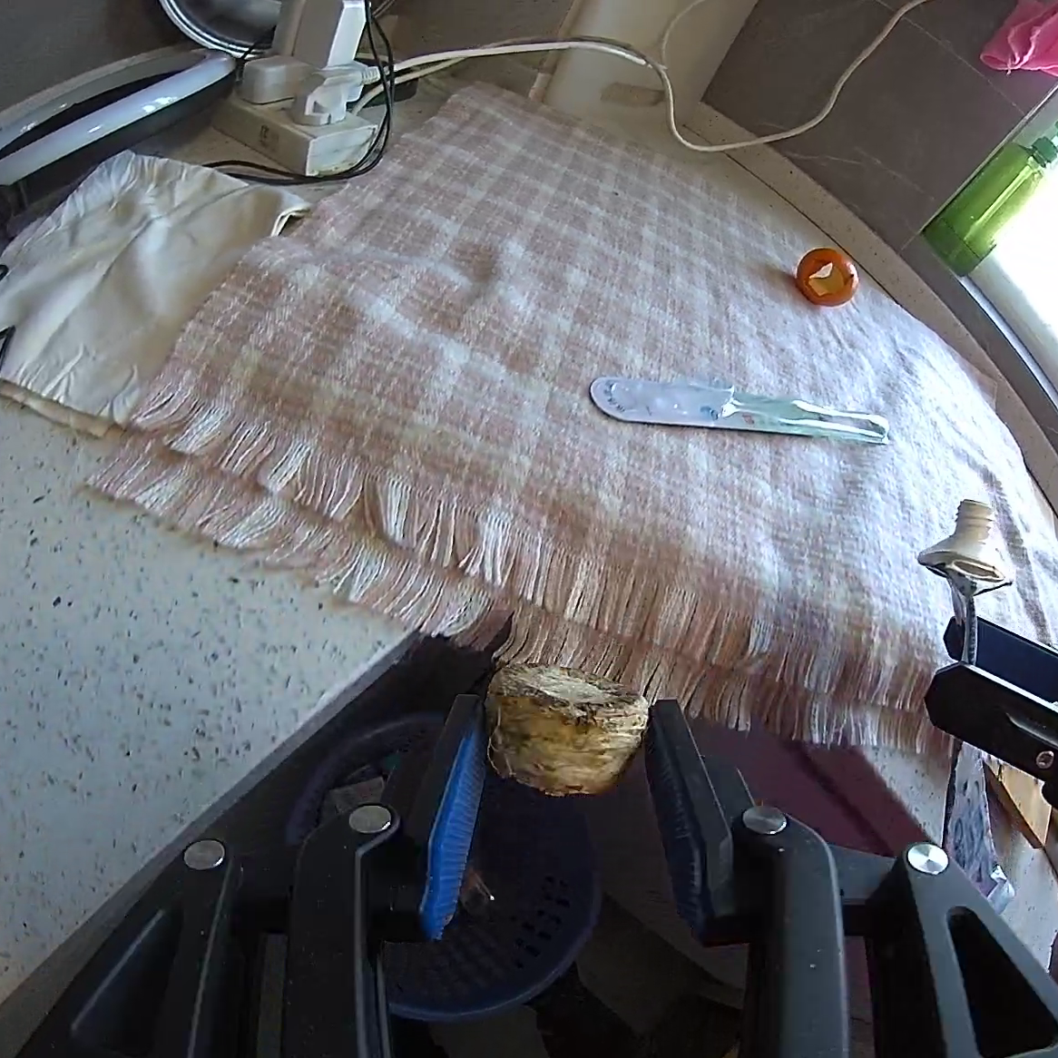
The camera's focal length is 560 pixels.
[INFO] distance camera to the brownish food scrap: 103 mm.
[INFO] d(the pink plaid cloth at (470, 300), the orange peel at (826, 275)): 318 mm.
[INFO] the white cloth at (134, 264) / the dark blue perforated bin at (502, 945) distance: 567 mm.
